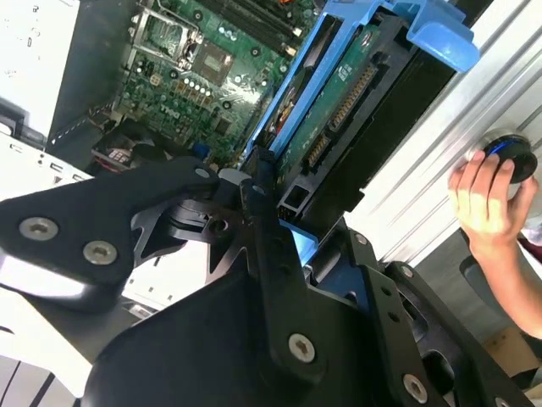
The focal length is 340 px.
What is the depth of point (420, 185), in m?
0.504
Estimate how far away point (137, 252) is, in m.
0.093
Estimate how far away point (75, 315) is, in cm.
6.3
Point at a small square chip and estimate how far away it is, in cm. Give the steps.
Pixel: (213, 63)
Endpoints: (197, 55), (228, 72)
Span in the image = √((228 - 197)² + (72 - 55)²) = 35 px
Physical span ≈ 4.0 cm
Depth = focal length · physical span / span in the image = 340 · 4.0 / 35 = 38.9 cm
